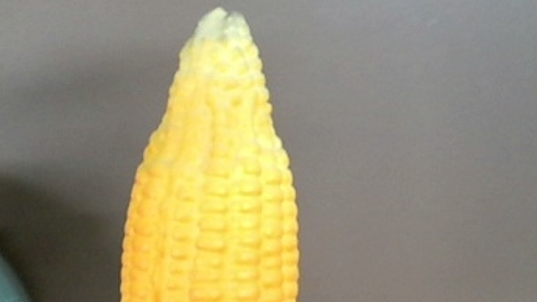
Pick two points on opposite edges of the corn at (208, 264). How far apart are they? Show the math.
True size ≈ 4.0 cm
Edges: (123, 264), (296, 265)
Size in the image = √((296 - 123)² + (265 - 264)²) = 173 px
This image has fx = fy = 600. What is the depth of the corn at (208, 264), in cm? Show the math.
Distance = focal length · true size / size in the image = 600 · 4.0 / 173 = 13.9 cm
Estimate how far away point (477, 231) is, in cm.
41.0
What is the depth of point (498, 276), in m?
0.42
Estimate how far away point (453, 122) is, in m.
0.39
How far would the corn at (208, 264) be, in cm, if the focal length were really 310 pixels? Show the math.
Distance = focal length · true size / size in the image = 310 · 4.0 / 173 = 7.2 cm
